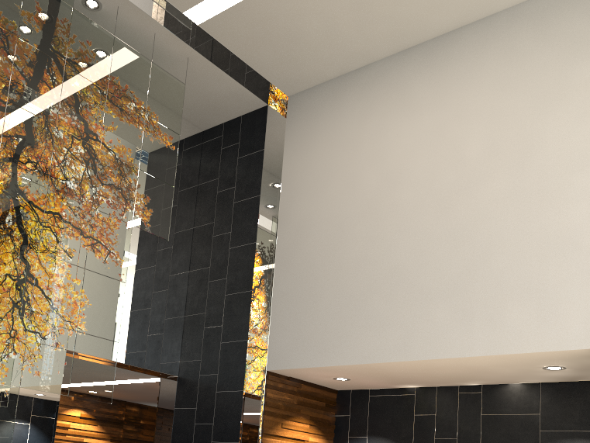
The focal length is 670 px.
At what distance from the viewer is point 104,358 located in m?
5.80

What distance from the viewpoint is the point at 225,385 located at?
23.4 ft

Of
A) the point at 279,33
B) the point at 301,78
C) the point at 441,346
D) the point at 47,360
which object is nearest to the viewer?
the point at 47,360

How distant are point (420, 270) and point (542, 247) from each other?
41.9 inches

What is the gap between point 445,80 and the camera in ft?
22.1

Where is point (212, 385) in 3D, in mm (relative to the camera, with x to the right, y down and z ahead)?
(-912, 1799, 7240)

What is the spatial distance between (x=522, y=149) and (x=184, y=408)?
14.4ft

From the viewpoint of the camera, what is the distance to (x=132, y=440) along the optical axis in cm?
1037

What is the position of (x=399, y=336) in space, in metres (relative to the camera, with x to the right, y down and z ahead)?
(0.95, 1.02, 6.02)

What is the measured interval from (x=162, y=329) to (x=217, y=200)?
1695 mm

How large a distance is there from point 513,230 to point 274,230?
266 centimetres

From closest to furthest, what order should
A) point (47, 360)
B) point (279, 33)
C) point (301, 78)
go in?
1. point (47, 360)
2. point (279, 33)
3. point (301, 78)

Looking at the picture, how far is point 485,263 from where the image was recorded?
578 centimetres

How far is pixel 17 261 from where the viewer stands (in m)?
5.37

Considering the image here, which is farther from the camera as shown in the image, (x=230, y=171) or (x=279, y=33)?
(x=230, y=171)

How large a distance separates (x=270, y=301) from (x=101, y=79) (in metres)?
2.67

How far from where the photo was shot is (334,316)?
6549mm

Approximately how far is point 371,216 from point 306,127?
1.51 meters

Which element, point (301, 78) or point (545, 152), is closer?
point (545, 152)

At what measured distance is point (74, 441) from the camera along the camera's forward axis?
31.3ft

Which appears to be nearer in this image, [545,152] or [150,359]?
[545,152]

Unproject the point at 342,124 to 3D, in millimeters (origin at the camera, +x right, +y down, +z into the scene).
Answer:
(484, -966, 7378)

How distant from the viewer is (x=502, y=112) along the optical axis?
6232 mm
